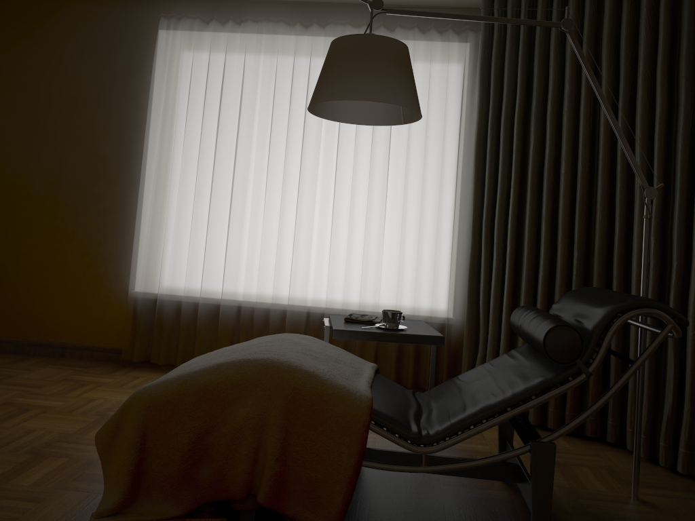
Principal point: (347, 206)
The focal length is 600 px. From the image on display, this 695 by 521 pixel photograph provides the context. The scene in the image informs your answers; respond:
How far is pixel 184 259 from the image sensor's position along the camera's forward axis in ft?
12.7

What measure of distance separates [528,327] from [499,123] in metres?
1.76

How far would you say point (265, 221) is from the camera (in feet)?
12.5

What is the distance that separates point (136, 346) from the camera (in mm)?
3808

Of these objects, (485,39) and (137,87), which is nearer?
(485,39)

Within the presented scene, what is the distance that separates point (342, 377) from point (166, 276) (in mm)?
2163

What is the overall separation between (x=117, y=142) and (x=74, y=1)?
103 cm

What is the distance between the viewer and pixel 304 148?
150 inches

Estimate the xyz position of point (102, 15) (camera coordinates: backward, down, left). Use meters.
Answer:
(-4.10, -1.30, 1.67)

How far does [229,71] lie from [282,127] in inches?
20.3

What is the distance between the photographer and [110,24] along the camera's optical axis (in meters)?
4.09

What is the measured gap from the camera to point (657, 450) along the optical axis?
2746mm

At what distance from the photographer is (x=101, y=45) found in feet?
13.4

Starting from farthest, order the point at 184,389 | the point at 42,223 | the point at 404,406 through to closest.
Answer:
the point at 42,223 → the point at 404,406 → the point at 184,389

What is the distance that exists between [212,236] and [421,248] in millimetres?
1328

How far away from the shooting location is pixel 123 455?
1.89 m

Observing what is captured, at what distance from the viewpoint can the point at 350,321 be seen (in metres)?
2.89

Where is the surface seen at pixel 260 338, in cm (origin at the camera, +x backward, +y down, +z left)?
(-242, 53, 35)

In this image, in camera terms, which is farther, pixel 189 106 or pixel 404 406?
pixel 189 106

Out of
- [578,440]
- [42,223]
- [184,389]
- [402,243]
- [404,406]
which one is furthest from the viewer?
[42,223]

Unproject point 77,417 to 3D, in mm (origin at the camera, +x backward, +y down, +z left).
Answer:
(-2782, 979, 1255)

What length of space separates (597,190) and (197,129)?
2.45m
